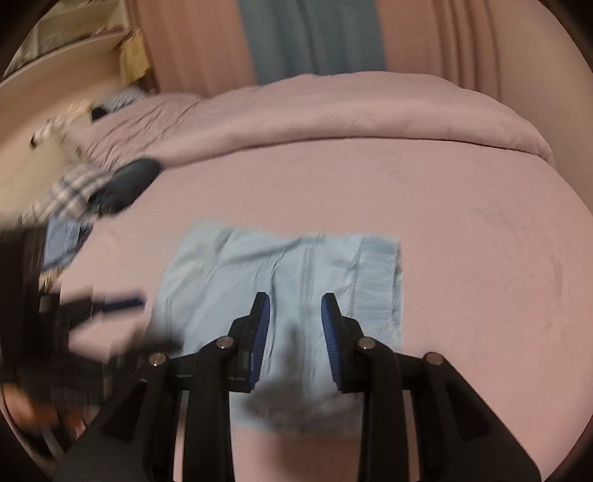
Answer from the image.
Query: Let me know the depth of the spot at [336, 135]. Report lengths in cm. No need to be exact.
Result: 46 cm
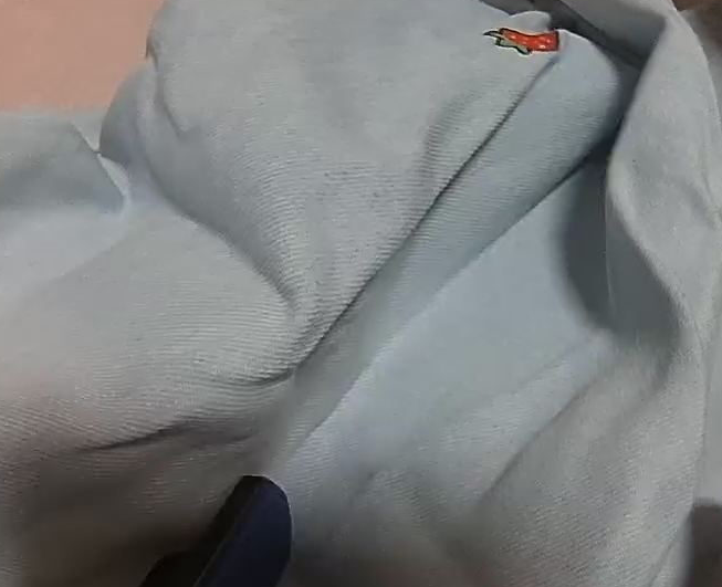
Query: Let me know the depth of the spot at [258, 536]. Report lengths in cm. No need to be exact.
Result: 10 cm
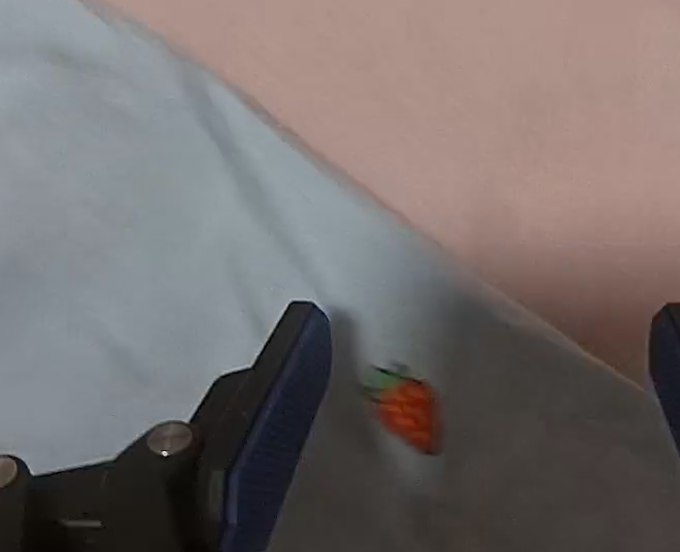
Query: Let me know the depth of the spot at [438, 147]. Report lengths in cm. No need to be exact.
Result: 15 cm
